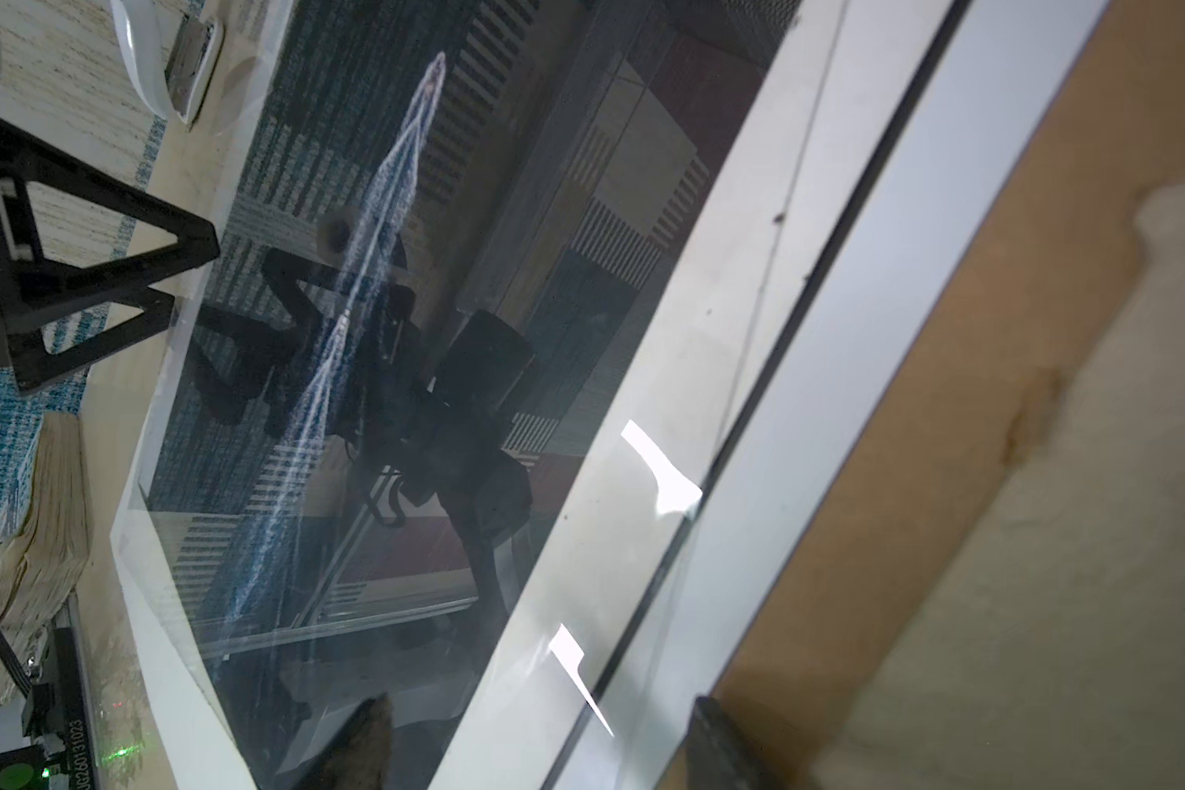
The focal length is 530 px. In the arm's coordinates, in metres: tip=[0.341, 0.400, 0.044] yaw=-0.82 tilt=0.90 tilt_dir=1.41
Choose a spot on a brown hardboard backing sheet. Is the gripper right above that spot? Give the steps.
Brown hardboard backing sheet: pixel (978, 407)
Where the gripper would land: (597, 707)
Gap right in the image ~ 0.068 m
Gap up in the image ~ 0.050 m
Image right, in the arm's axes = (cos(yaw), sin(yaw)) = (cos(-0.82), sin(-0.82)) = (0.682, -0.731)
Image up, in the arm's axes = (-sin(yaw), cos(yaw)) = (0.731, 0.682)
Move = gap right * image right + gap up * image up = 0.068 * (0.682, -0.731) + 0.050 * (0.731, 0.682) = (0.083, -0.016) m
New position = tip + move = (0.341, 0.400) + (0.083, -0.016) = (0.424, 0.384) m
Length of the move = sqrt(0.083**2 + (-0.016)**2) = 0.085 m
Lined up (within 0.02 m)? 0.085 >= 0.02, so no
